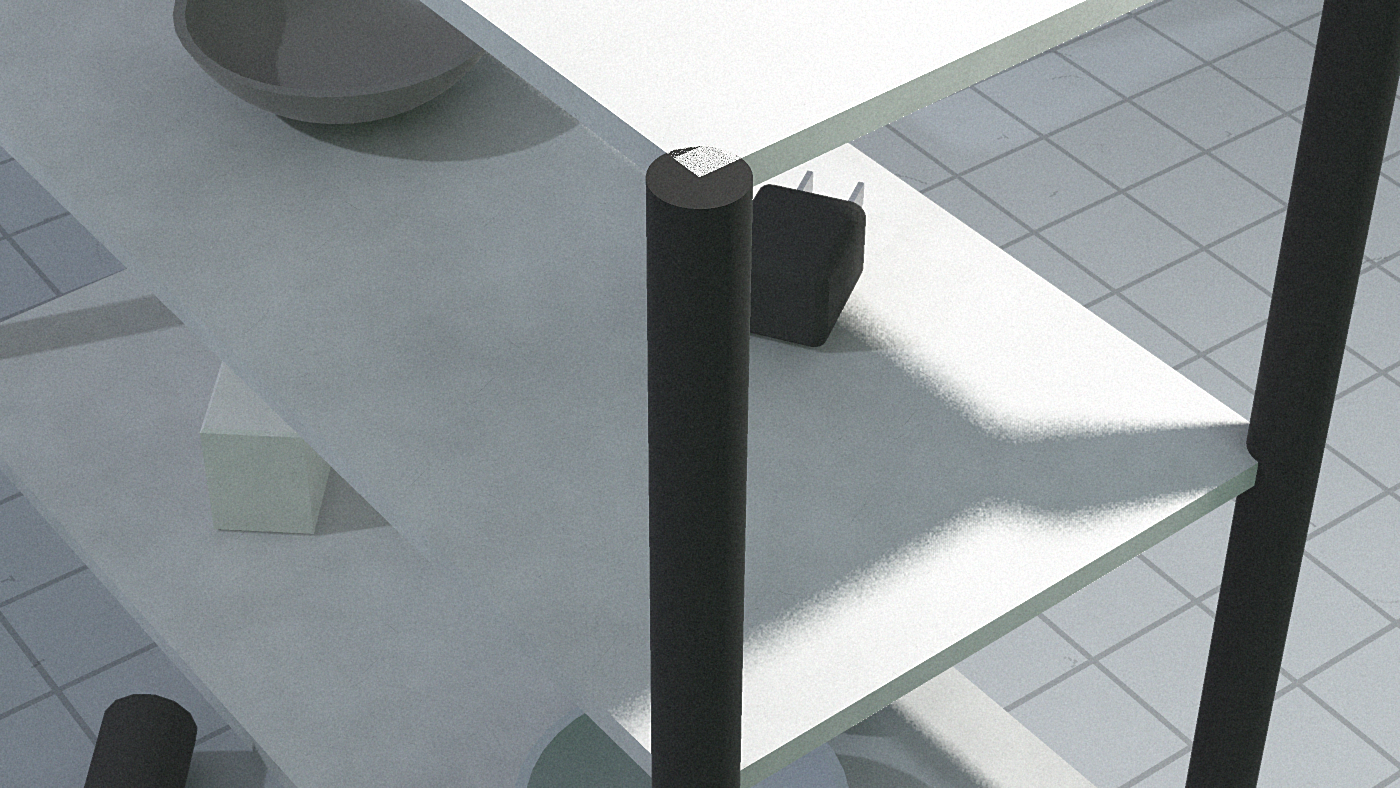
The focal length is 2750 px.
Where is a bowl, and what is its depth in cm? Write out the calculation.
Location: (326, 54)
Edge pixels: (196, 62), (476, 62)
Span in pixels = 476 - 196 = 280 px
True span ≈ 6.8 cm
Distance = focal length · true span / span in pixels = 2750 · 6.8 / 280 = 66.8 cm
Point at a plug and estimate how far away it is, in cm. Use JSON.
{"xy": [804, 260], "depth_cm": 61.2}
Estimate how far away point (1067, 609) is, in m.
0.774
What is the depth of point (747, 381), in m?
0.452
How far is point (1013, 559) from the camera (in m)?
0.571
